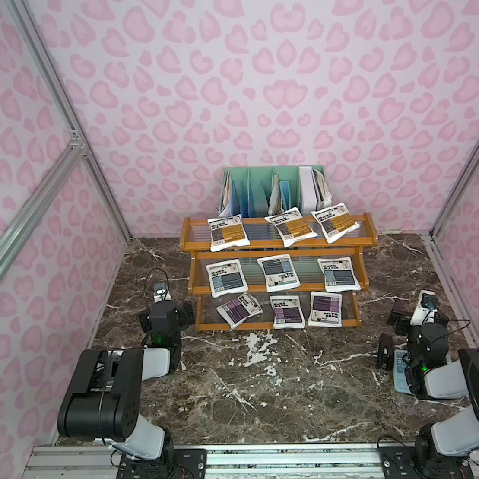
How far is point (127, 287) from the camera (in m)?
1.092
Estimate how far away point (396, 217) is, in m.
1.228
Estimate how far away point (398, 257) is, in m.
1.168
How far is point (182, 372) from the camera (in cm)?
90.4
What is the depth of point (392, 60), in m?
0.838
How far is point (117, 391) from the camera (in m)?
0.469
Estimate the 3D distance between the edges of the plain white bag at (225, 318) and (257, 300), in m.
0.114
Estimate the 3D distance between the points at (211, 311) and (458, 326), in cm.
76.3
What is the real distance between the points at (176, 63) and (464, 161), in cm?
91.3
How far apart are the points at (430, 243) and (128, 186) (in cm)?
112.3
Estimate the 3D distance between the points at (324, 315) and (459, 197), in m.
0.636
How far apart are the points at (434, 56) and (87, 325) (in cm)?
125.4
